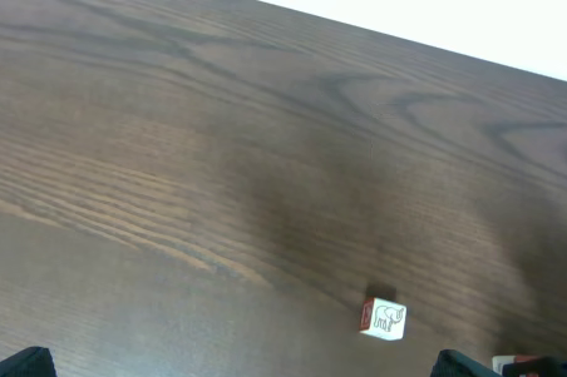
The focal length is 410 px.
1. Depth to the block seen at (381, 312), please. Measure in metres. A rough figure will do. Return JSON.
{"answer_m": 0.36}
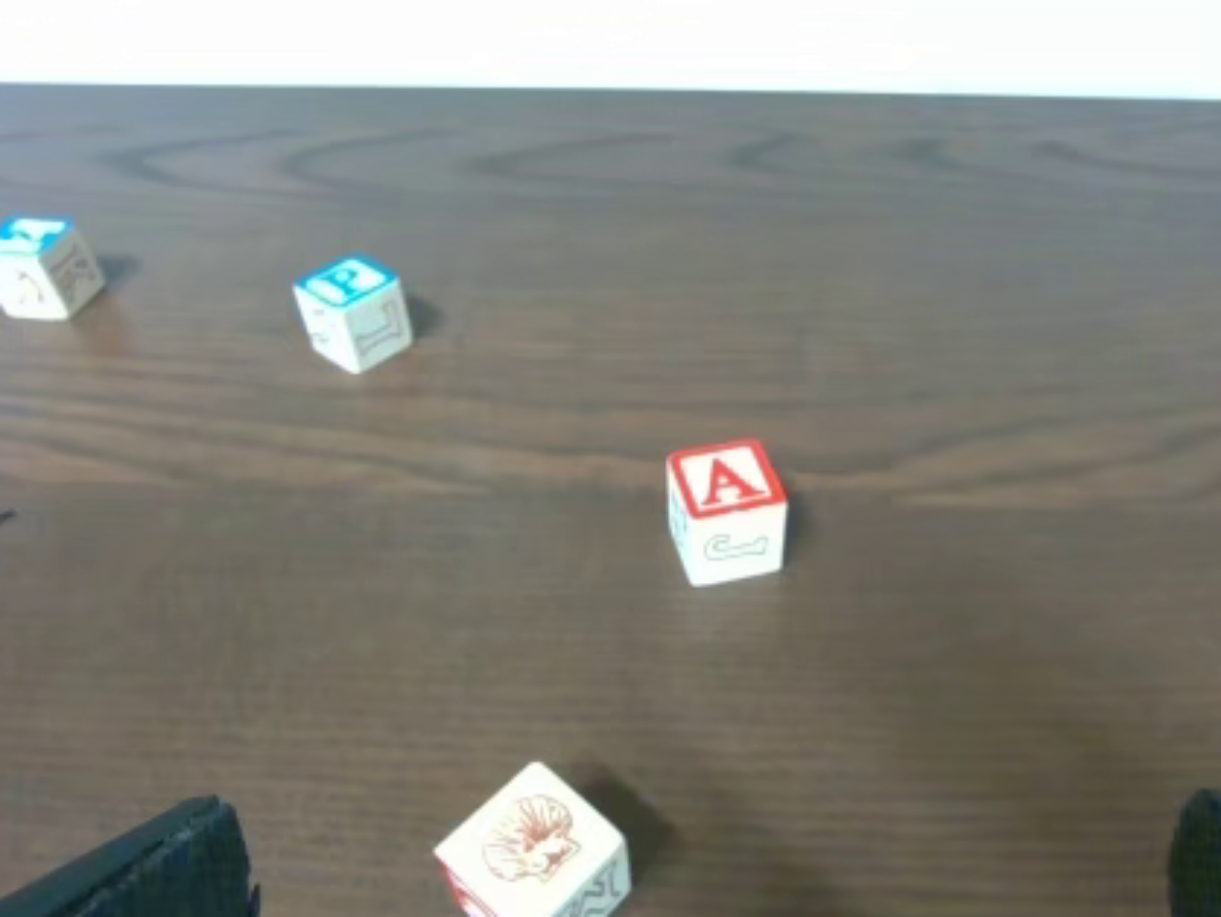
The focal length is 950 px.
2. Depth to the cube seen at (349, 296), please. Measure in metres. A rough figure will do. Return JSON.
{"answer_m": 0.35}
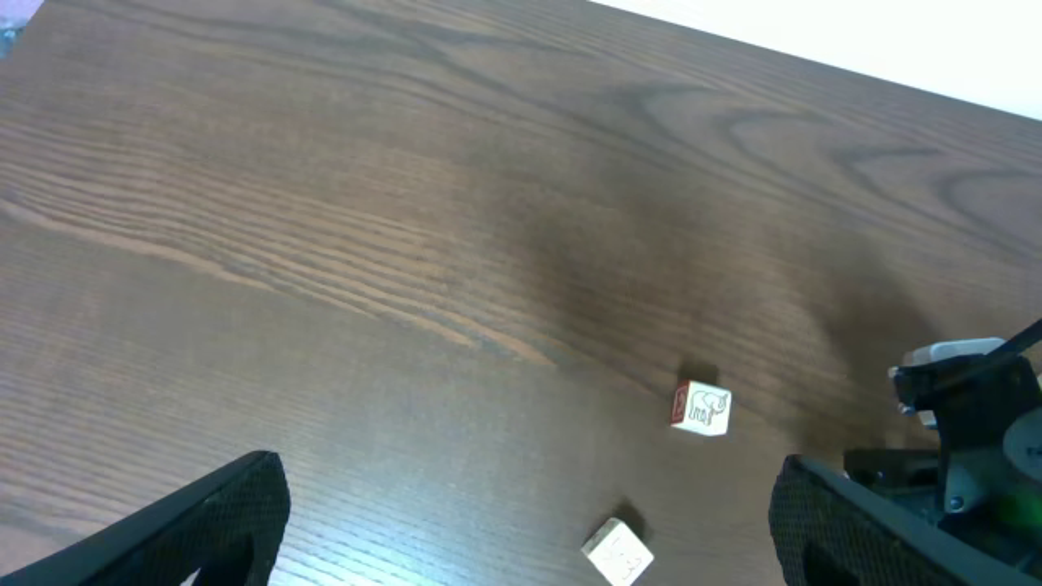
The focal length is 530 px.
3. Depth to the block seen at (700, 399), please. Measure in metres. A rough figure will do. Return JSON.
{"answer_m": 0.36}
